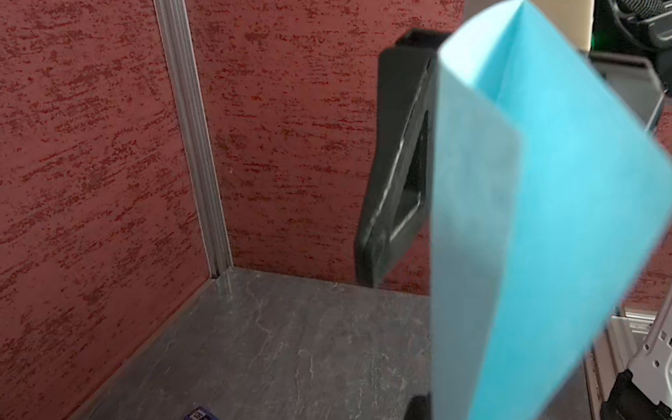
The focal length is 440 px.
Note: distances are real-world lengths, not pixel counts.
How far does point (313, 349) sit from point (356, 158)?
313 millimetres

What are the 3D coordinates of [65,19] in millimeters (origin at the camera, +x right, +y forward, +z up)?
(-352, 674, 245)

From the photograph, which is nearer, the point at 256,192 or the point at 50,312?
the point at 50,312

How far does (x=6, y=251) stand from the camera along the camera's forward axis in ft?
2.166

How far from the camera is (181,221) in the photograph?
0.933 metres

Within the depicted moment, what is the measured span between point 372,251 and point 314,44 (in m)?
0.696

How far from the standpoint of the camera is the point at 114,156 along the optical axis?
77.8cm

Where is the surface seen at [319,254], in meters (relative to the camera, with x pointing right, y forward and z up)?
(-0.025, 0.949, -0.082)

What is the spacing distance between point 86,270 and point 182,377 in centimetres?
20.6

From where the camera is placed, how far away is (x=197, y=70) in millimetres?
870

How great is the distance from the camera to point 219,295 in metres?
0.942

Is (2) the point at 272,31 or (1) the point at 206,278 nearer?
(2) the point at 272,31

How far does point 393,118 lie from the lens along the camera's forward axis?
0.148 m

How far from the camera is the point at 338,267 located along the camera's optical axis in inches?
37.26

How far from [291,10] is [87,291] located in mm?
508

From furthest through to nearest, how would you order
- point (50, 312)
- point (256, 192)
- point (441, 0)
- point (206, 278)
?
point (206, 278)
point (256, 192)
point (50, 312)
point (441, 0)

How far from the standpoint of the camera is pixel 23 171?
2.167ft

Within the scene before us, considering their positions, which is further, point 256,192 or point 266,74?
point 256,192

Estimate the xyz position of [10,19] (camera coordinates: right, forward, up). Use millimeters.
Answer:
(-378, 615, 218)

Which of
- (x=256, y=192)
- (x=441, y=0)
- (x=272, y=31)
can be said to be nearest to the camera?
(x=441, y=0)

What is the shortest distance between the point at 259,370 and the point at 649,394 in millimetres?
559

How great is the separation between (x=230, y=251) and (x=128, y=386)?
12.16 inches

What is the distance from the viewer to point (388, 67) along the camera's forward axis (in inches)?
6.55
